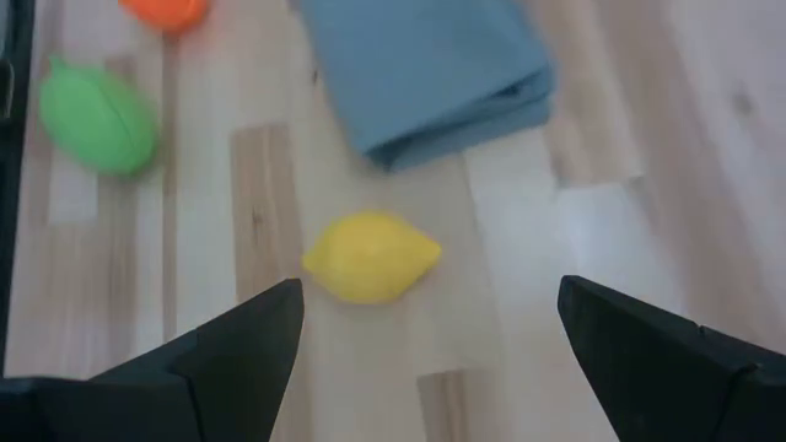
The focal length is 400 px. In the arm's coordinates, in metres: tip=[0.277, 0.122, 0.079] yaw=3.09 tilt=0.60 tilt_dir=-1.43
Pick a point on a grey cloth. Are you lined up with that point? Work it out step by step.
Grey cloth: at (437, 74)
Going straight down, the gripper lands at: (441, 302)
Offset right in the image ~ 0.002 m
Offset up in the image ~ 0.110 m
Image right, in the arm's axes = (cos(yaw), sin(yaw)) = (cos(3.09), sin(3.09)) = (-0.999, 0.052)
Image up, in the arm's axes = (-sin(yaw), cos(yaw)) = (-0.052, -0.999)
Move = offset right * image right + offset up * image up = 0.002 * (-0.999, 0.052) + 0.110 * (-0.052, -0.999) = (-0.008, -0.110) m
New position = tip + move = (0.277, 0.122) + (-0.008, -0.110) = (0.269, 0.012) m
Length of the move = sqrt((-0.008)**2 + (-0.110)**2) = 0.110 m
Lined up (within 0.02 m)? 0.110 >= 0.02, so no
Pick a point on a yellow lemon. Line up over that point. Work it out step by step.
Yellow lemon: at (372, 253)
Going straight down, the gripper lands at: (441, 302)
Offset right in the image ~ -0.028 m
Offset up in the image ~ 0.020 m
Image right, in the arm's axes = (cos(yaw), sin(yaw)) = (cos(3.09), sin(3.09)) = (-0.999, 0.052)
Image up, in the arm's axes = (-sin(yaw), cos(yaw)) = (-0.052, -0.999)
Move = offset right * image right + offset up * image up = -0.028 * (-0.999, 0.052) + 0.020 * (-0.052, -0.999) = (0.027, -0.021) m
New position = tip + move = (0.277, 0.122) + (0.027, -0.021) = (0.304, 0.101) m
Length of the move = sqrt(0.027**2 + (-0.021)**2) = 0.034 m
Lined up to begin with (within 0.02 m)? 0.034 >= 0.02, so no
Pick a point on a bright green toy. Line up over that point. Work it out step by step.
Bright green toy: at (96, 114)
Going straight down, the gripper lands at: (441, 302)
Offset right in the image ~ -0.175 m
Offset up in the image ~ 0.095 m
Image right, in the arm's axes = (cos(yaw), sin(yaw)) = (cos(3.09), sin(3.09)) = (-0.999, 0.052)
Image up, in the arm's axes = (-sin(yaw), cos(yaw)) = (-0.052, -0.999)
Move = offset right * image right + offset up * image up = -0.175 * (-0.999, 0.052) + 0.095 * (-0.052, -0.999) = (0.170, -0.104) m
New position = tip + move = (0.277, 0.122) + (0.170, -0.104) = (0.447, 0.018) m
Length of the move = sqrt(0.170**2 + (-0.104)**2) = 0.199 m
Lined up to begin with (within 0.02 m)? 0.199 >= 0.02, so no
